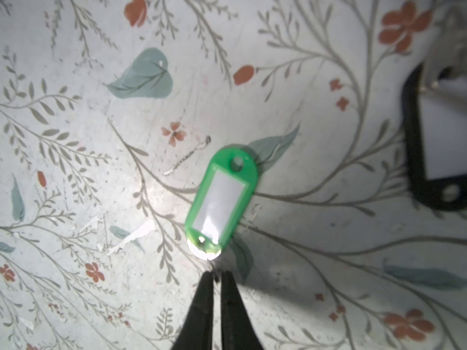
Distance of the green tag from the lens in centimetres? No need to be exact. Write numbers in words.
eight centimetres
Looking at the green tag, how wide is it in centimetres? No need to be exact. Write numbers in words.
two centimetres
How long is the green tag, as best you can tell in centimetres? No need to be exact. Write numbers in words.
five centimetres
